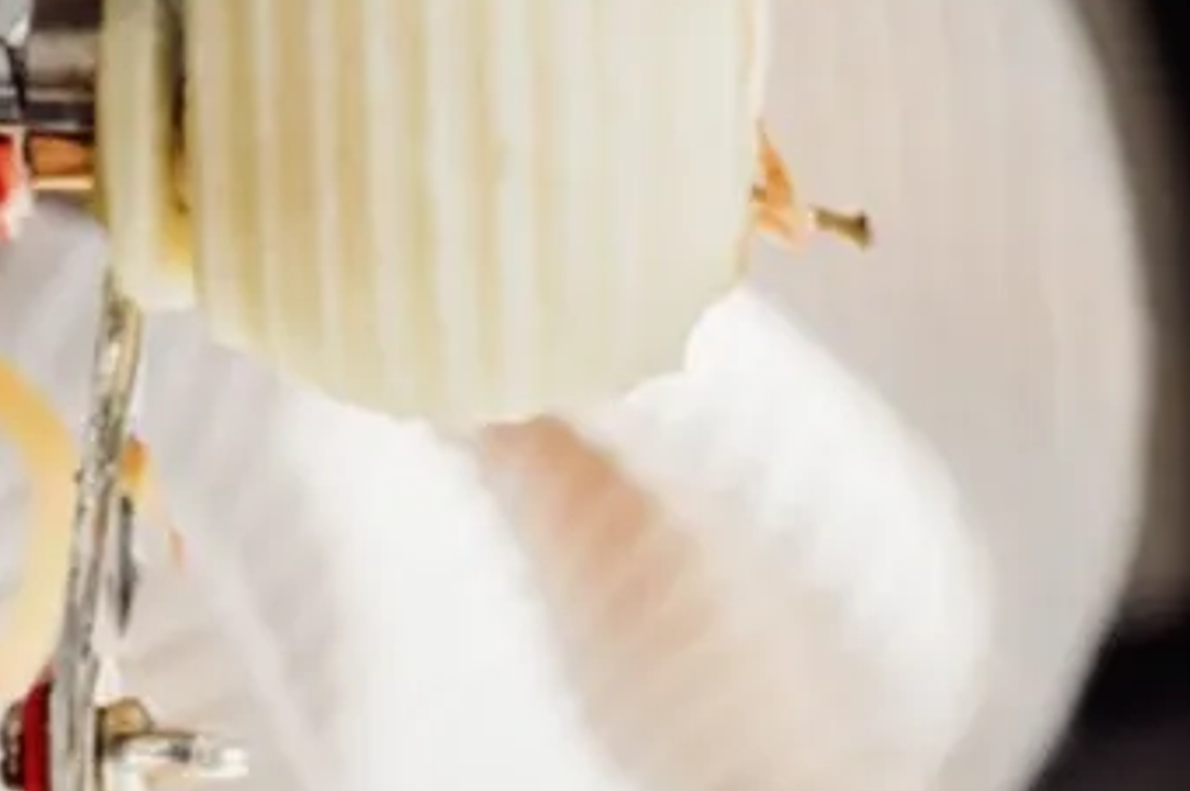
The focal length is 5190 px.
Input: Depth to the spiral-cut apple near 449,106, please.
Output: 54.4 centimeters
